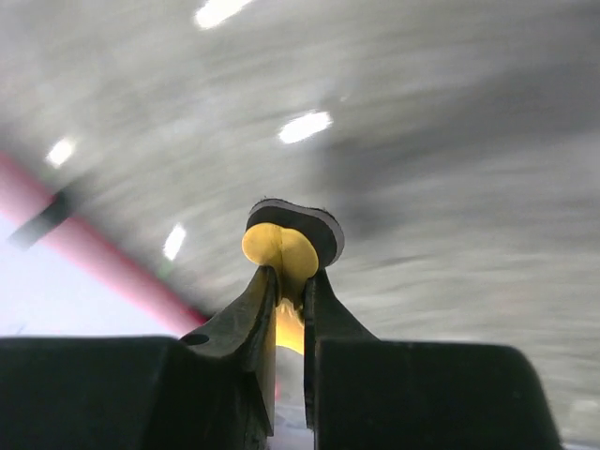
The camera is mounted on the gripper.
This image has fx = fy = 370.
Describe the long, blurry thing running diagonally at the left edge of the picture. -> It is a pinkish-red strip or bar with a dark band across it.
Estimate the extra distance from the camera to point (55, 205) compared with point (465, 132). Give it in metres. Use a full sentence. -> The camera's distance to point (55, 205) is greater than its distance to point (465, 132) by 0.120 meters.
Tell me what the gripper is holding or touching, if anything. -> It appears to be gripping a small yellow object with a dark grey or black end.
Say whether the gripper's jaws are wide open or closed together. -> The jaws are closed together, or very nearly so.
I'd like to know the distance between point (55, 205) and the point at pixel (286, 245). Give it in metres. Use a full sentence. -> Point (55, 205) and the point at pixel (286, 245) sit about 0.217 meters from each other.
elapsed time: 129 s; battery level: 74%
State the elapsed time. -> 129 s
